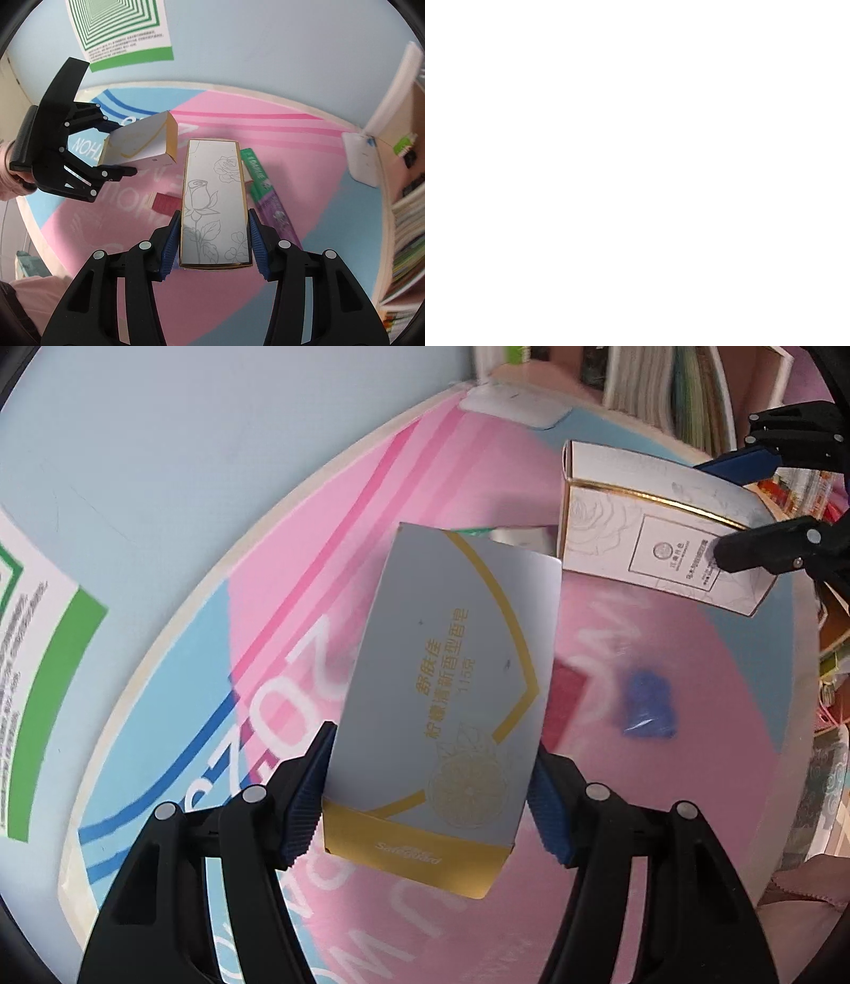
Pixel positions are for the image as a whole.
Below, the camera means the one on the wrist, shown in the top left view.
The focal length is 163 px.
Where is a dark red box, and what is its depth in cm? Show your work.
Pixel: (166, 203)
Edge pixels: (163, 215), (165, 194)
Size in pixels = sqrt((165 - 163)^2 + (215 - 194)^2) = 21 px
True size ≈ 3.2 cm
Depth = focal length * true size / size in pixels = 163 * 3.2 / 21 = 24.8 cm
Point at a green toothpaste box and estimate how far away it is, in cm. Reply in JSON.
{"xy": [256, 173], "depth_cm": 28.5}
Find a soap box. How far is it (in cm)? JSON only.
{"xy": [143, 141], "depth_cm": 17.7}
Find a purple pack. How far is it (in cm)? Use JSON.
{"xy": [276, 215], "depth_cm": 24.1}
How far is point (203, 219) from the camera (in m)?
0.110
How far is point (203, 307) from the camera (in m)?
0.182
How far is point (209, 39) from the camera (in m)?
0.325
